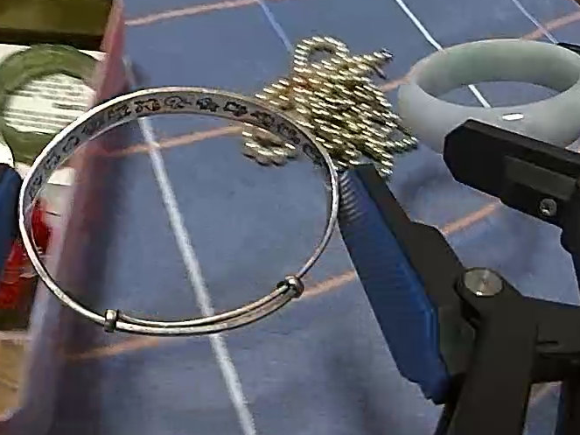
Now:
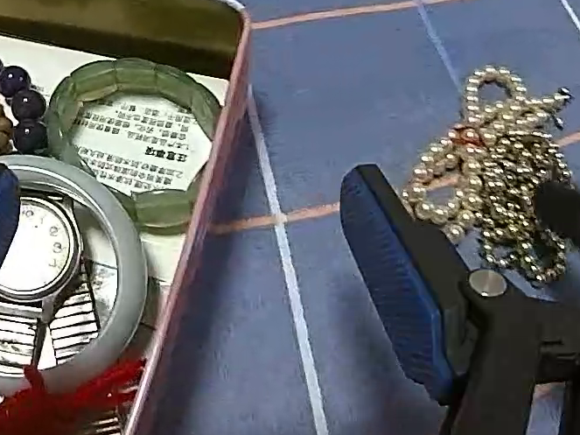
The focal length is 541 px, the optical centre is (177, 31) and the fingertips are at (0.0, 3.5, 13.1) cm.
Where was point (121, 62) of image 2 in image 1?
[36, 50]
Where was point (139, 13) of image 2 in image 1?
[49, 12]
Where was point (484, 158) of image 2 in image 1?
[310, 95]
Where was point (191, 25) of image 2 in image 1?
[88, 18]
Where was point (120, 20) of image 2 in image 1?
[32, 20]
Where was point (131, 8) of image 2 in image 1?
[44, 9]
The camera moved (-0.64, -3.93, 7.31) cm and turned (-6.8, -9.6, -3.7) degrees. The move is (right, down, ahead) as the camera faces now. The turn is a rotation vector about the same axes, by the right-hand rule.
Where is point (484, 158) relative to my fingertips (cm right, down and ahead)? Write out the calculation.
Same point in image 1: (310, 95)
Lens distortion: too large to triangulate
Estimated depth ≈ 17.1 cm
Right of the camera ≈ 11.3 cm
Down from the camera ≈ 4.7 cm
From the fingertips = (right, down, depth) − fingertips = (11.3, 4.7, 17.1) − (0.0, 3.5, 13.1) = (11.3, 1.2, 4.0) cm
If I closed now, would that point be between the fingertips? no
